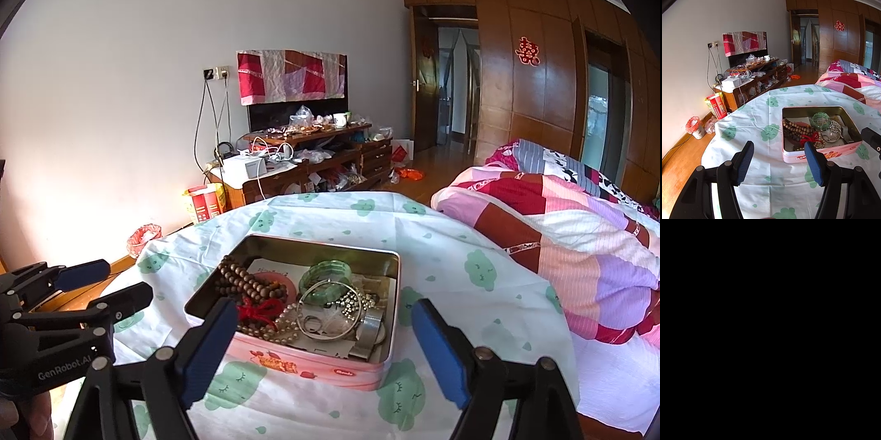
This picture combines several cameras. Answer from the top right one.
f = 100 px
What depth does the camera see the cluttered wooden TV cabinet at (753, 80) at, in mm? Roughly 1350 mm.
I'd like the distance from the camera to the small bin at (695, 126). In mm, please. Roughly 955 mm.
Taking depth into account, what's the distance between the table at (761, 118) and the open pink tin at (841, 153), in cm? Roughly 25.5 cm.
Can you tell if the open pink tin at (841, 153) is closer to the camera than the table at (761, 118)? Yes.
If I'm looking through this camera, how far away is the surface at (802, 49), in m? Roughly 3.575 m.
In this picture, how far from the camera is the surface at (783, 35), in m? Roughly 2.258 m.
